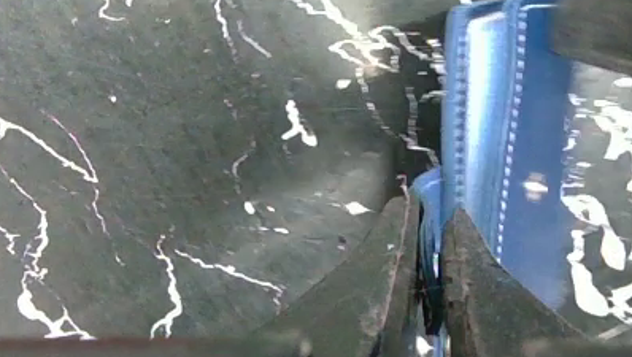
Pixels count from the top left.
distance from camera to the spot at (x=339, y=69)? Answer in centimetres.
21.5cm.

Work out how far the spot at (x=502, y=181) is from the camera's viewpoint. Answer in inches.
6.4in.

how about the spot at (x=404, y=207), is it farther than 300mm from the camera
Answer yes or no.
No.

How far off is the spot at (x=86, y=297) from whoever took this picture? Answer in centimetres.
23.8cm.

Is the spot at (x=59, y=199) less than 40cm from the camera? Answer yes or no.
Yes.

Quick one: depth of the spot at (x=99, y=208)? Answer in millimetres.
227mm.

